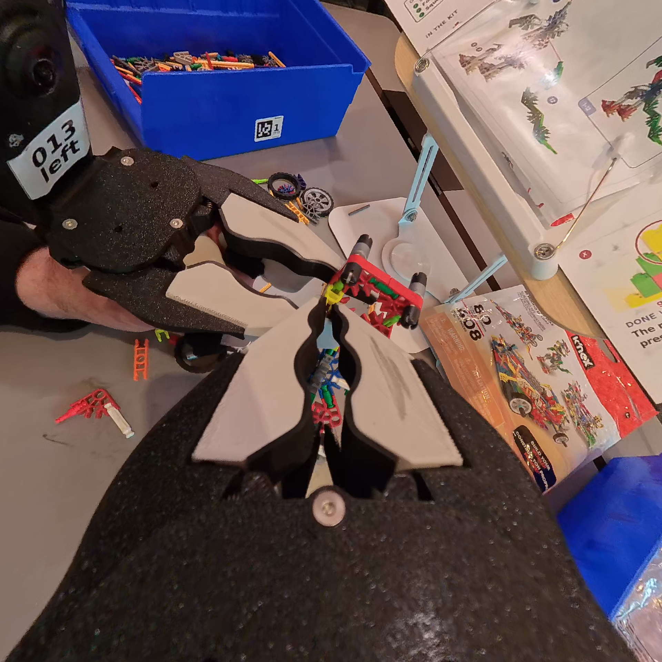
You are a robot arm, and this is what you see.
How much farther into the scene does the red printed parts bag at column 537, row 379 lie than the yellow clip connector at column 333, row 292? 224 millimeters
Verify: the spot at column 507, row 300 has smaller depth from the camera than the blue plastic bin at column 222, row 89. no
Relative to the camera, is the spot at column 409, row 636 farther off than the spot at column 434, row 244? no
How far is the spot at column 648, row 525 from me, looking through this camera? 241 millimeters
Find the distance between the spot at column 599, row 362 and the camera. 426 millimeters
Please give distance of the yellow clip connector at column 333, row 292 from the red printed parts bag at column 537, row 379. 366 millimeters
